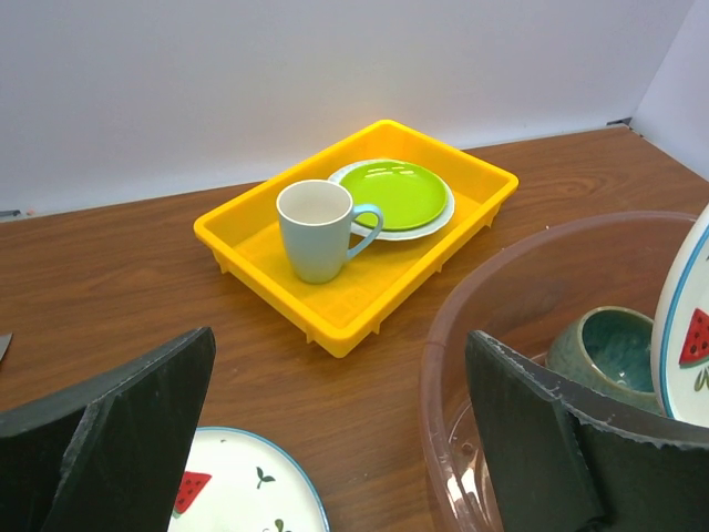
Considering only the image's vertical axis, the way the mug seen at <318, 210> lies from the white plate seen at <247, 487> is up.
the depth move for the mug seen at <318, 210> to reach the white plate seen at <247, 487>, relative to the camera, is closer
to get centred horizontally in the frame, the white plate seen at <247, 487> needs to go right.
Horizontally, the mug seen at <318, 210> falls on this side of the gripper in the photo: left
